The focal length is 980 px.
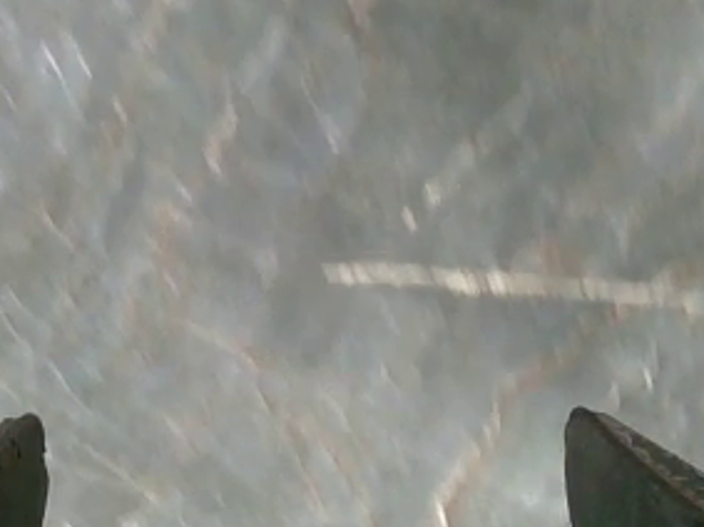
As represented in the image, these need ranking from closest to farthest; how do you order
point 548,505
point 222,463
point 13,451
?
point 13,451 → point 548,505 → point 222,463

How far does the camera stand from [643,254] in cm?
17.3

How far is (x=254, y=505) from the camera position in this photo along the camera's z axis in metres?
0.217

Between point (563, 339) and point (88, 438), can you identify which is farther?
point (88, 438)

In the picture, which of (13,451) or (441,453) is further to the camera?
(441,453)

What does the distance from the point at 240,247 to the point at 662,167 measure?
3.22 inches

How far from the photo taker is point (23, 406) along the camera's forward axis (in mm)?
230

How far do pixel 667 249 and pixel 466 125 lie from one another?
41 millimetres

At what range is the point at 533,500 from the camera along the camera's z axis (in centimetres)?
19.4

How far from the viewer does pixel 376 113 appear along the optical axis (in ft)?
0.589

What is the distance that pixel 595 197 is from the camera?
172mm

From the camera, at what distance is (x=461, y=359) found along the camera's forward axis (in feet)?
0.622

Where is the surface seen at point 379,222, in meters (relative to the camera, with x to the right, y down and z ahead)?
(0.005, -0.008, 0.186)

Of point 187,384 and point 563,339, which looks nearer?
point 563,339

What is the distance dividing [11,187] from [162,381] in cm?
5.4

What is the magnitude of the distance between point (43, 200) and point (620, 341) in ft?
0.402

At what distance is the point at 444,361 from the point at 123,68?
0.086 m

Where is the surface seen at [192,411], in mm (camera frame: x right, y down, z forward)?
(-35, 33, 214)

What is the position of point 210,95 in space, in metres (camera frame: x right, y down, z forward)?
(-0.027, -0.032, 0.189)

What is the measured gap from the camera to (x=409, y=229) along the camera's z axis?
7.27 inches

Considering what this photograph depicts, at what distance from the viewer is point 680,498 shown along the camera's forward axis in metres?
0.106

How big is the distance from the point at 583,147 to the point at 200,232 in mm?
78

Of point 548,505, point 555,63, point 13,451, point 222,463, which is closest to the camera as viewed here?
point 13,451
